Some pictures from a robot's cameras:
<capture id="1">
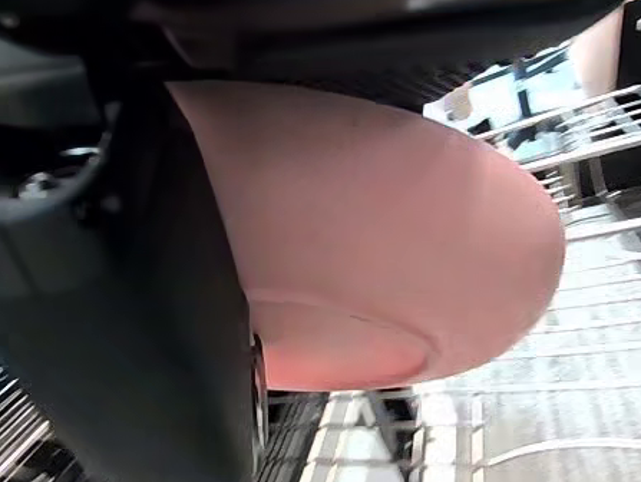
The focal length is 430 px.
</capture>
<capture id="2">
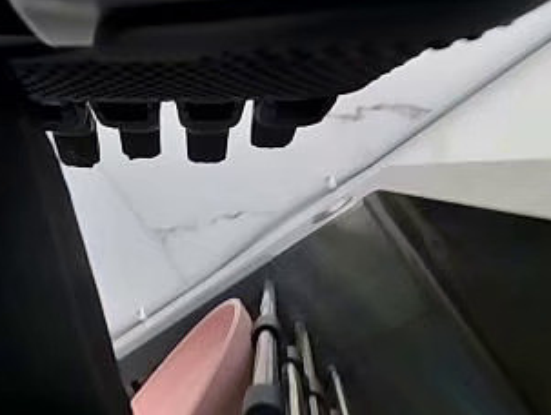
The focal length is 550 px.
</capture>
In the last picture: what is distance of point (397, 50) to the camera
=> approx. 2.8 inches
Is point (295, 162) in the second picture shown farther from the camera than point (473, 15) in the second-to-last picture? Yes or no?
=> yes
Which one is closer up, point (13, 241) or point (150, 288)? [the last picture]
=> point (13, 241)
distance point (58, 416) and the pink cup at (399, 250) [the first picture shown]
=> approx. 2.7 inches
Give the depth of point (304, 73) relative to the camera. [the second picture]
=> approx. 3.0 inches
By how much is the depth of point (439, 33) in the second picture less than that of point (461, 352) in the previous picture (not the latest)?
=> 1.6 inches
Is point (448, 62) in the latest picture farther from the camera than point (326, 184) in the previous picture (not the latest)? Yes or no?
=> yes
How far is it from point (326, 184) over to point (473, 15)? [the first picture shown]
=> approx. 1.6 inches
